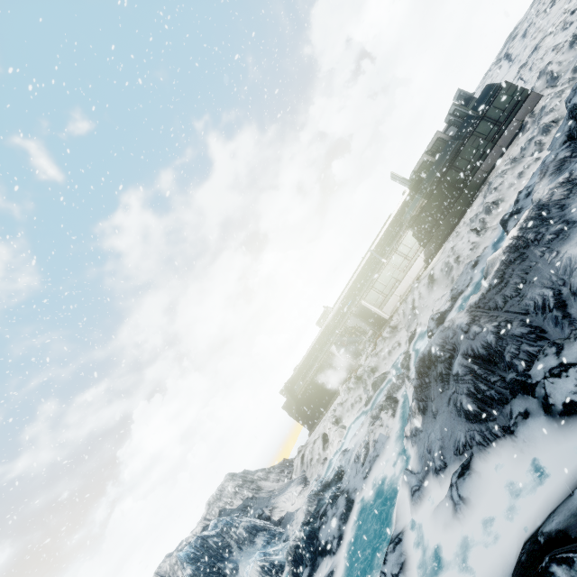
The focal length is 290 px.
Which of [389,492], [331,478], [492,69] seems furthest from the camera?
[492,69]

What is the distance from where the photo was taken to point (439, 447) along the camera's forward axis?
8.38m

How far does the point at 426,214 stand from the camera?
22.4m

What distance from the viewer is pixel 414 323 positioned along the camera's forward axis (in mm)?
19594

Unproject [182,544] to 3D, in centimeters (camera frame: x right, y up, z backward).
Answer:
(-880, -2122, -2395)

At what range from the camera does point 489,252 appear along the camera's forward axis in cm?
1494

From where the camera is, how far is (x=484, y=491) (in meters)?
6.40

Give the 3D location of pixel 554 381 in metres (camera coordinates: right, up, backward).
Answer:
(5.44, -1.91, -5.91)

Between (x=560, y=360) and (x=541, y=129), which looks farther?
(x=541, y=129)

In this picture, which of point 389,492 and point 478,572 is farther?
point 389,492

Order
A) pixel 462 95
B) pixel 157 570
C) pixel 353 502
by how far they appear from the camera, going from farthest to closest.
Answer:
pixel 462 95, pixel 157 570, pixel 353 502

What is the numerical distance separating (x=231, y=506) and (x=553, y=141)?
33643mm

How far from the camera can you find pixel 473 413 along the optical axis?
736 cm

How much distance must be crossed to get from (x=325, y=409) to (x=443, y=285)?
16106 millimetres

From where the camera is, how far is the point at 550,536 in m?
4.09

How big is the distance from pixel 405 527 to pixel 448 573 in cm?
195

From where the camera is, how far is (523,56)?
2969 cm

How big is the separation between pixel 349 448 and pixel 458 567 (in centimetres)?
1201

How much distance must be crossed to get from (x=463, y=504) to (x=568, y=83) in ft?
74.3

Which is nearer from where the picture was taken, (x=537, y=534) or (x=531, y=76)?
(x=537, y=534)

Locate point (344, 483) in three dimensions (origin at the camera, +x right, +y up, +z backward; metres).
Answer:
(2.75, -9.52, -14.08)

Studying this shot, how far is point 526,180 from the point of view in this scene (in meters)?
15.9

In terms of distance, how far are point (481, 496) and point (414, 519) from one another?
2.65 metres
